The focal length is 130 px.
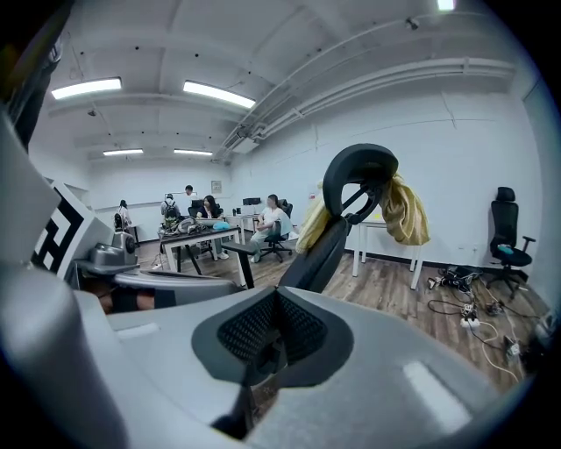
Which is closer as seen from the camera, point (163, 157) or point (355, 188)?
point (355, 188)

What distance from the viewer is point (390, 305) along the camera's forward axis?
88.1cm

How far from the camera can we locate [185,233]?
1196mm

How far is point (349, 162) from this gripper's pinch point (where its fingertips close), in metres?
0.209

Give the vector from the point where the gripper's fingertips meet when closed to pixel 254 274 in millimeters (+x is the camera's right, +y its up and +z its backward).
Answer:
(-320, -687, -1695)

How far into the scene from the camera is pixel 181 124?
2.556 m

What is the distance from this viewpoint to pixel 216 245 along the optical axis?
235.7 centimetres

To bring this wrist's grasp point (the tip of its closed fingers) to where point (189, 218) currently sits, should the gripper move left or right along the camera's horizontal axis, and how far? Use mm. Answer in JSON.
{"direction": "left", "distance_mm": 956}

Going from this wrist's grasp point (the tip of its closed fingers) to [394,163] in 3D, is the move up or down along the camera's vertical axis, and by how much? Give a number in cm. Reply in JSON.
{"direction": "up", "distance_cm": 16.1}

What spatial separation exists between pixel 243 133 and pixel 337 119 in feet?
7.867

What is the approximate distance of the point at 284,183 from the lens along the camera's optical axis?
3212mm

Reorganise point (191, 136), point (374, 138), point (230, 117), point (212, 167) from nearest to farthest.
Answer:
point (374, 138) → point (230, 117) → point (191, 136) → point (212, 167)

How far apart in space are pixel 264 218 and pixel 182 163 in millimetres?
4185

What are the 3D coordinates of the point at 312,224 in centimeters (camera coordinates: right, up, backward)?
(7.5, -0.6, -28.1)

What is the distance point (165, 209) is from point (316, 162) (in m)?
3.700

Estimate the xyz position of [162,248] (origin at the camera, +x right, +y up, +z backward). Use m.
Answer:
(-1.185, -0.274, -1.103)

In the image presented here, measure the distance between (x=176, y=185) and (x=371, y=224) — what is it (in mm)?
5513

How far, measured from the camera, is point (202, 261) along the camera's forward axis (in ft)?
7.448

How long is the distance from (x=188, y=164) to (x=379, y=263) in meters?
6.116

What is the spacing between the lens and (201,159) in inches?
175.42

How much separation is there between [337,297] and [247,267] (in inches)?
39.25

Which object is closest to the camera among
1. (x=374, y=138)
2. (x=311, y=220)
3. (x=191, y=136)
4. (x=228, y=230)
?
(x=311, y=220)

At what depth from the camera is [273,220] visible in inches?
83.83

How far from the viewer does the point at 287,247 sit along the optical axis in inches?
108.69

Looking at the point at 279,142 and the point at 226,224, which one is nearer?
the point at 226,224

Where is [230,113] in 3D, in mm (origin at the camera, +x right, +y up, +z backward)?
(-1149, 2674, -2636)
